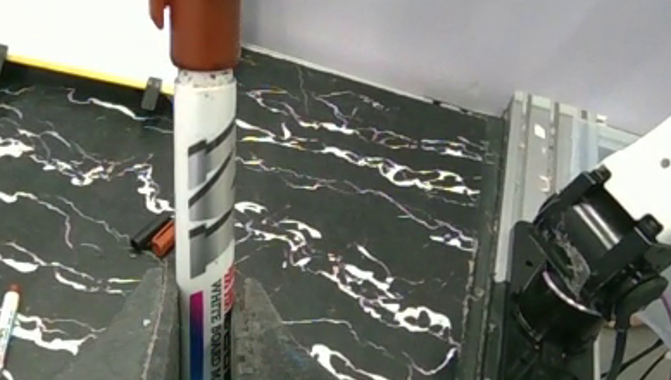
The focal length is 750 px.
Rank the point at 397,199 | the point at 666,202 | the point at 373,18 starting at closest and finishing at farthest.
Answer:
the point at 666,202, the point at 397,199, the point at 373,18

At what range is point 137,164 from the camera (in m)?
0.640

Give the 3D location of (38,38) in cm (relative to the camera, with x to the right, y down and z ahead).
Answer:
(-27.5, -14.1, 66.1)

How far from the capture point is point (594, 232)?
1.709 feet

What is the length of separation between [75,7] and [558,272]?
473 millimetres

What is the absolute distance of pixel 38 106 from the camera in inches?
25.95

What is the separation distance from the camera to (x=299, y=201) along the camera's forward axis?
0.656 m

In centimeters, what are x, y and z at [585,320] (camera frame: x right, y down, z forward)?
(17.7, 9.4, 56.9)

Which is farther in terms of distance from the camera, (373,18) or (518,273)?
(373,18)

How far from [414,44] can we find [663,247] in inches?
14.76

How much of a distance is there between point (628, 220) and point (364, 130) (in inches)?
11.33

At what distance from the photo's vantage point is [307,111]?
74.0 centimetres

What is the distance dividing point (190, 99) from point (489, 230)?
598 mm

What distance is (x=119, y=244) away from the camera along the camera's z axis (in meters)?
0.578

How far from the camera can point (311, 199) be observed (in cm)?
66.2

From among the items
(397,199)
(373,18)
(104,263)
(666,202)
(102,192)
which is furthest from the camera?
(373,18)

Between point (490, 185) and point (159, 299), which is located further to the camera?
point (490, 185)

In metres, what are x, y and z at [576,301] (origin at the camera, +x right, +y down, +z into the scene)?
(0.166, 0.078, 0.553)

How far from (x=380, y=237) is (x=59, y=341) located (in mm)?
281

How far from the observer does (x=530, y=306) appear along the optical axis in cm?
59.5

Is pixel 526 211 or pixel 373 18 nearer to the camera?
pixel 526 211

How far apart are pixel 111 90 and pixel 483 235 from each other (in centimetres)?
36.8

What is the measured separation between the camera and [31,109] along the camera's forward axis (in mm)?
654
